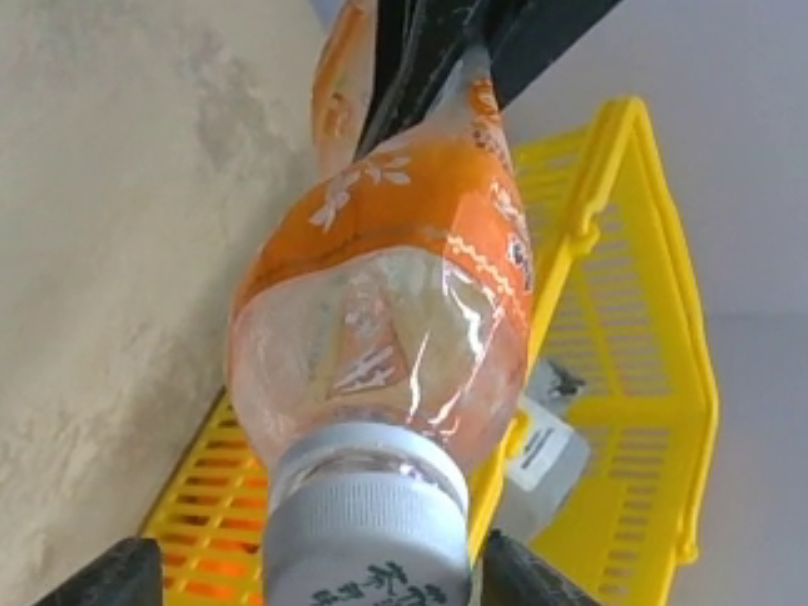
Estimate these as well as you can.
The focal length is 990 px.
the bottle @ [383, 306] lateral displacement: 0.4 inches right
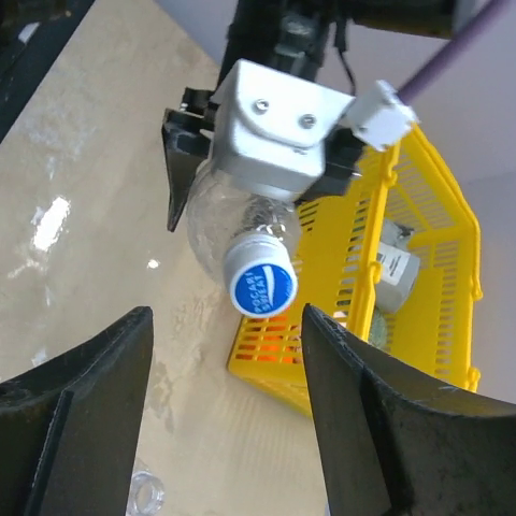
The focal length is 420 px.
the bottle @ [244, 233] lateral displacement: 0.3 inches right
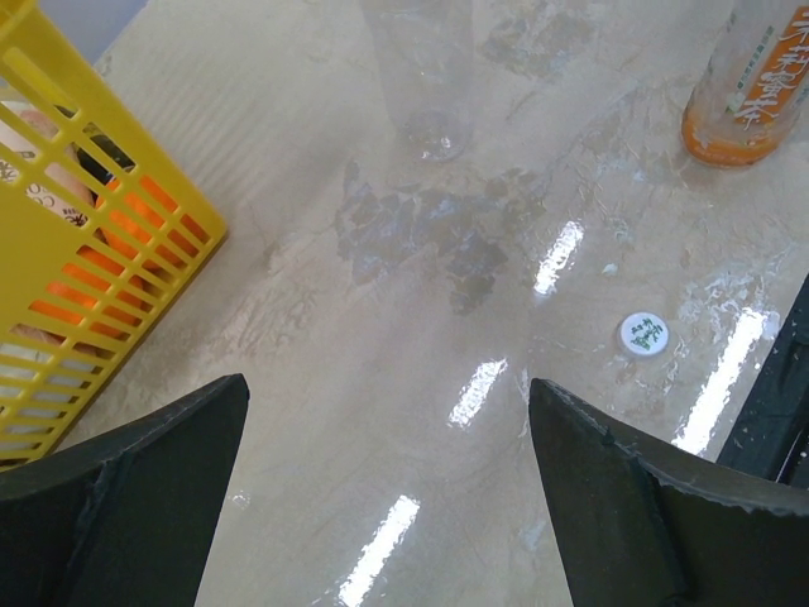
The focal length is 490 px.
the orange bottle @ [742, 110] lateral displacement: 8.2 inches right
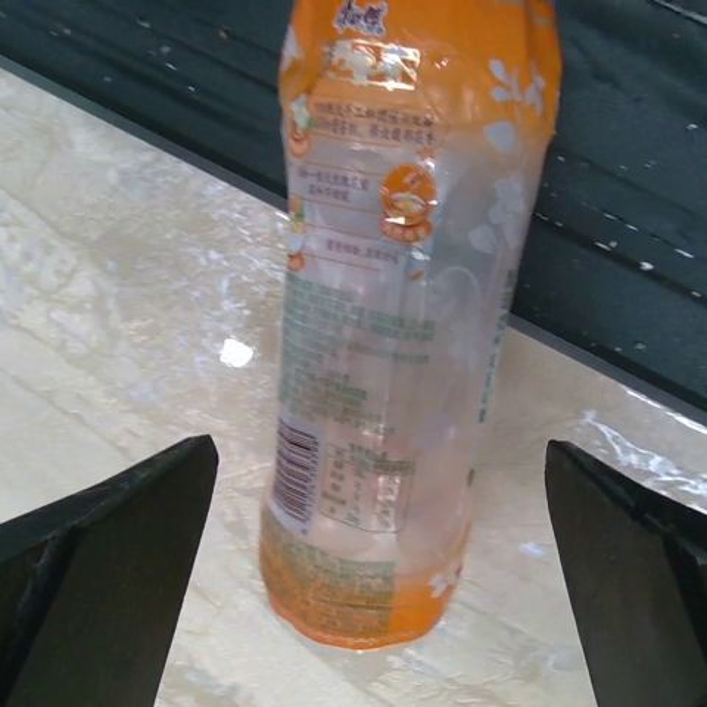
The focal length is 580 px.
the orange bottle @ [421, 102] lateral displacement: 0.4 inches right
